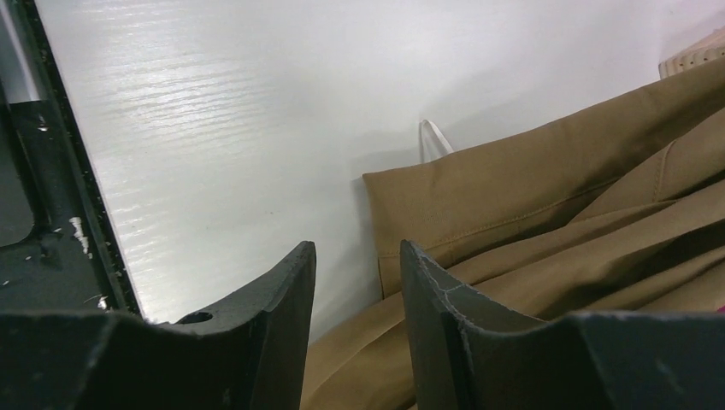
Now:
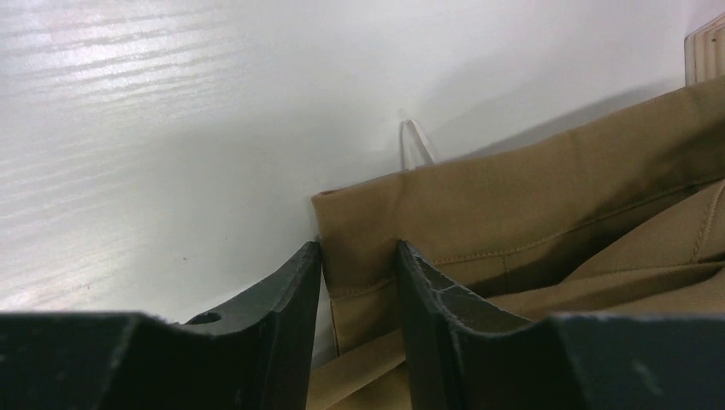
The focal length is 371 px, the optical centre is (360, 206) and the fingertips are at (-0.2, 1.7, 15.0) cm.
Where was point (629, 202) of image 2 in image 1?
[612, 175]
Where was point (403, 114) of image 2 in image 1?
[420, 116]
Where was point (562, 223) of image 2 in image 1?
[561, 192]
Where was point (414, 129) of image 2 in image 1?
[430, 126]
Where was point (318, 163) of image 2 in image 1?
[358, 150]
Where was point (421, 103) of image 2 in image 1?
[435, 107]
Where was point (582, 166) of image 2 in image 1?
[572, 147]
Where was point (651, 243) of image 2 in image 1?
[624, 192]
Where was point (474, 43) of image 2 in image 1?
[475, 64]
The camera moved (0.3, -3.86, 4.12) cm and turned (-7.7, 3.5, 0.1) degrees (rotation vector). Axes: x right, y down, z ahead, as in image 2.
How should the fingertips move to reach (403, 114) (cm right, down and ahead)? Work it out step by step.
Match in image 1: (420, 116)
Lens distortion: small
With the camera's turn undone = (420, 116) rotated by (7.7, -3.5, -0.1) degrees = (399, 62)
Disparity in y = 62 - 114 = -52 px
Pixels from centre = 62 - 206 = -144 px
Depth = (focal length × move down - pixels from centre × move ahead) / disparity = (371 × (-3.86) - (-144) × 4.12) / (-52) = (-1432.06 - (-593.28)) / (-52) = -838.78 / (-52) = 16.1 cm
Right of the camera = (x - centre x) × depth / focal length = (403 - 360) × 16.1 / 371 = 1.9 cm
Down from the camera = (y - centre y) × depth / focal length = (114 - 206) × 16.1 / 371 = -4.0 cm
From the fingertips = (right, down, depth) - fingertips = (1.9, -4.0, 16.1) - (-0.2, 1.7, 15.0) = (2.1, -5.7, 1.1) cm
Is that point where the fingertips would close? no
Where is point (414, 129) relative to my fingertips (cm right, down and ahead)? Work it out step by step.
Match in image 1: (430, 126)
Lens distortion: small
With the camera's turn undone = (430, 126) rotated by (7.7, -3.5, -0.1) degrees = (409, 73)
Disparity in y = 73 - 129 = -56 px
Pixels from centre = 73 - 206 = -133 px
Depth = (focal length × move down - pixels from centre × move ahead) / disparity = (371 × (-3.86) - (-133) × 4.12) / (-56) = (-1432.06 - (-547.96)) / (-56) = -884.1 / (-56) = 15.8 cm
Right of the camera = (x - centre x) × depth / focal length = (414 - 360) × 15.8 / 371 = 2.3 cm
Down from the camera = (y - centre y) × depth / focal length = (129 - 206) × 15.8 / 371 = -3.3 cm
From the fingertips = (right, down, depth) - fingertips = (2.3, -3.3, 15.8) - (-0.2, 1.7, 15.0) = (2.5, -5.0, 0.8) cm
Is that point where the fingertips would close? no
